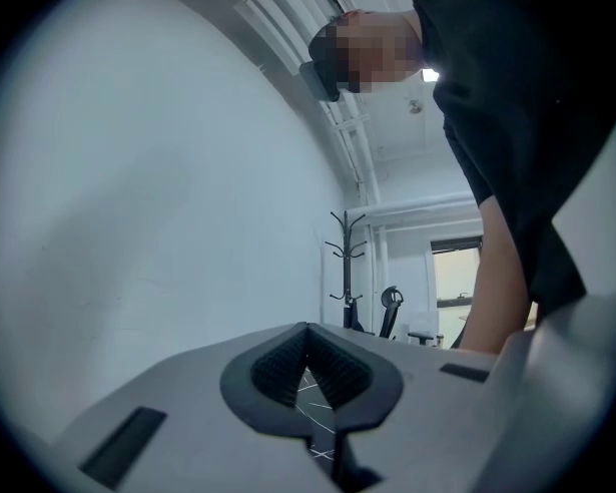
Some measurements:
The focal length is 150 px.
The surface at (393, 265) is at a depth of 6 ft.
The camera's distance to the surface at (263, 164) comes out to 3 ft.
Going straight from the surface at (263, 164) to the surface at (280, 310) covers 3 ft.
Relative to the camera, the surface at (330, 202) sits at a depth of 6 ft.
